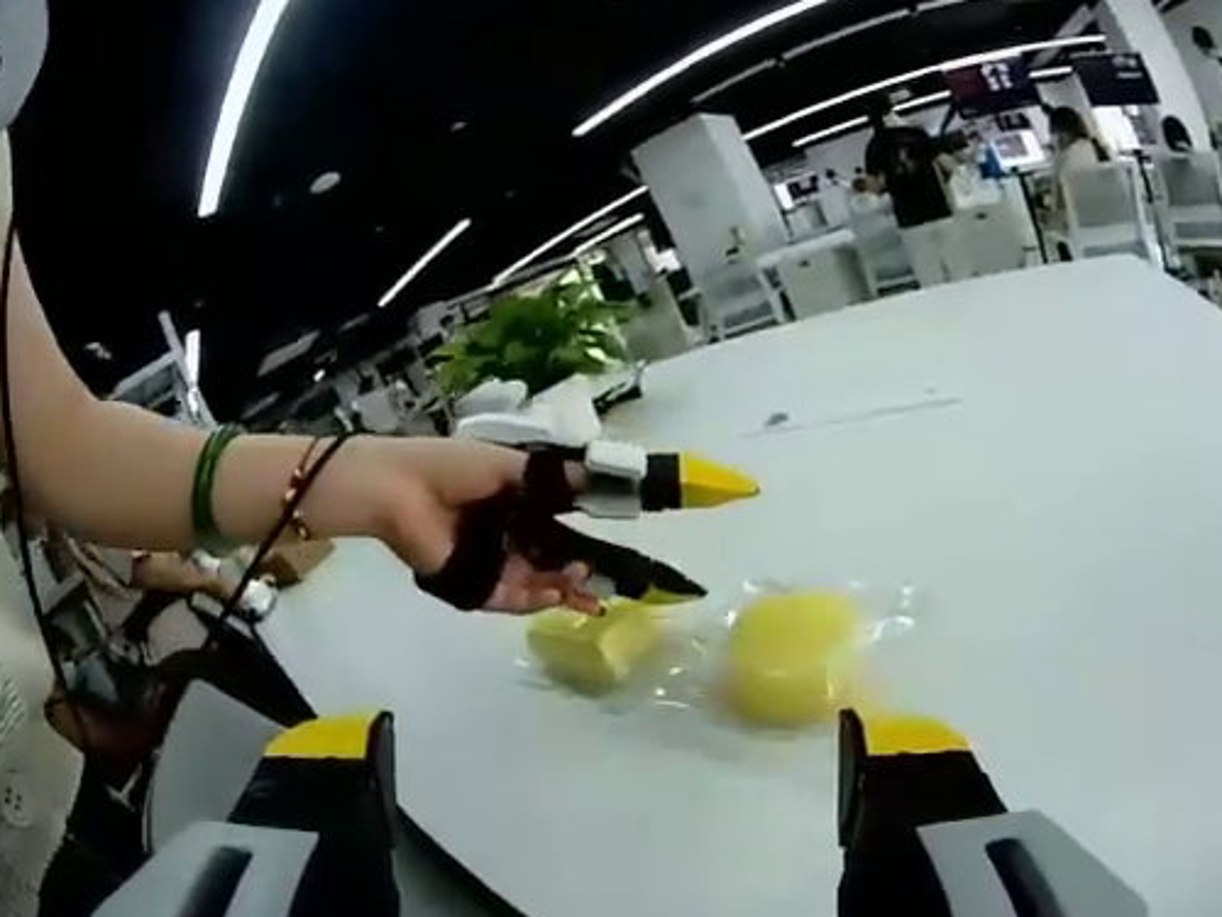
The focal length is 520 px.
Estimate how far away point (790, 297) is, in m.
3.061
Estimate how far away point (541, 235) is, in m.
5.347
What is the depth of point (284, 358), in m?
4.921
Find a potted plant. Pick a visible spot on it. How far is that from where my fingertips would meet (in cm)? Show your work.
Where the fingertips would meet: at (657, 700), depth ≈ 12.8 cm
Potted plant: at (538, 338), depth ≈ 89.5 cm
Forward = object depth - fingertip depth = 89.5 - 12.8 = 76.7 cm
Right of the fingertips ≈ -14.7 cm
Down from the fingertips ≈ -32.8 cm
Total distance = sqrt(forward^2 + right^2 + down^2) = sqrt(76.7^2 + (-14.7)^2 + (-32.8)^2) = 84.7 cm
